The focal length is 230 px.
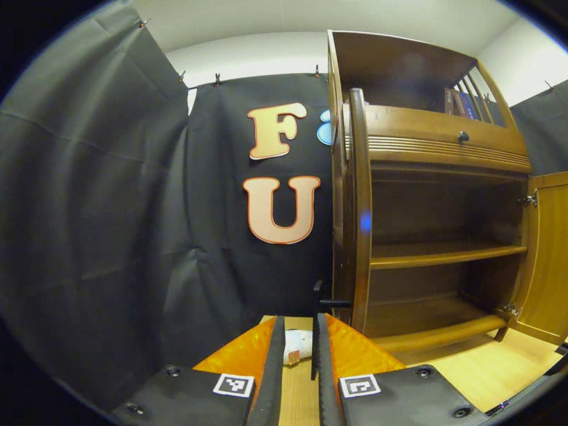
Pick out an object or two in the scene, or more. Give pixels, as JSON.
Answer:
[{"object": "pale wood floor", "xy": [483, 372]}]

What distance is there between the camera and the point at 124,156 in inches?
21.05

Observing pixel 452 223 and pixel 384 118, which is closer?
pixel 384 118

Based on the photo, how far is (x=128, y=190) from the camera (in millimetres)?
557

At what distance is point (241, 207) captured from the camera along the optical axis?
38.30 inches

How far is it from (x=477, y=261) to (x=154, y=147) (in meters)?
1.32

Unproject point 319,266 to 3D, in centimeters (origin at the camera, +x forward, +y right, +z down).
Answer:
(92.3, 15.2, 26.4)

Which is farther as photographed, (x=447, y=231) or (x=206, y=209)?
(x=206, y=209)

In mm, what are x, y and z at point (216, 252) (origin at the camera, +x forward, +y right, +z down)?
(951, -306, 198)

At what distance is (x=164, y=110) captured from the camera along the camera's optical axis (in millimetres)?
755

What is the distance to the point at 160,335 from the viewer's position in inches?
22.94

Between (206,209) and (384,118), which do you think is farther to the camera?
(206,209)

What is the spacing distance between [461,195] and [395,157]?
548 mm

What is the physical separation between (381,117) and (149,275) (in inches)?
32.57

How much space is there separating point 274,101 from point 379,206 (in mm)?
758

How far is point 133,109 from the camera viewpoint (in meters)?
0.55

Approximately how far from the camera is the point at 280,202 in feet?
3.08

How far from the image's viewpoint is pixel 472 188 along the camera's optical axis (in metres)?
0.63
